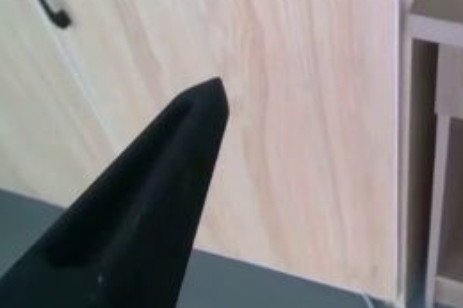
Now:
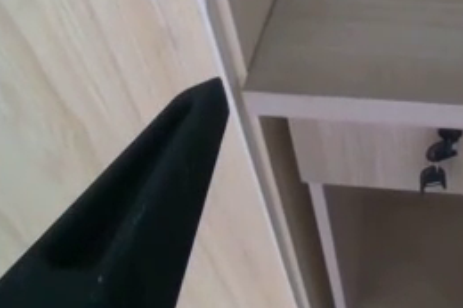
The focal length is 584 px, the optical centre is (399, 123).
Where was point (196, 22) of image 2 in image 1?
out of view
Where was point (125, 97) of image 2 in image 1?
[306, 7]
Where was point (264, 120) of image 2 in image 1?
[416, 43]
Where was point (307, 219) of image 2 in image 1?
[422, 158]
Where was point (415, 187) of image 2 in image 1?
out of view
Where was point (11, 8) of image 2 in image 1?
out of view
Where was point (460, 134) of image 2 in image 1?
out of view
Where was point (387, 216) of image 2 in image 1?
out of view
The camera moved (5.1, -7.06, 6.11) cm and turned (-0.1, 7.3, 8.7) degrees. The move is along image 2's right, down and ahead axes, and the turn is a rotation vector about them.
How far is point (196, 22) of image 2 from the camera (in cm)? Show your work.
Match in image 1: out of view, so can't triangulate
Depth by eye ≈ 41.3 cm
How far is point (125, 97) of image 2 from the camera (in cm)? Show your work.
Match in image 1: (306, 7)
Lens distortion: small
With the camera's turn undone = (306, 7) rotated by (0.1, -7.3, -8.7) degrees = (211, 24)
Shift in x = 211 − 125 = 86 px
Pixels from centre = 211 − 399 = -188 px
Depth = (focal length × move right − pixels from centre × move ahead) ÷ shift = (584 × 5.1 − (-188) × 6.11) ÷ 86 = (2978.4 − (-1148.68)) ÷ 86 = 4127.08 ÷ 86 = 48.0 cm
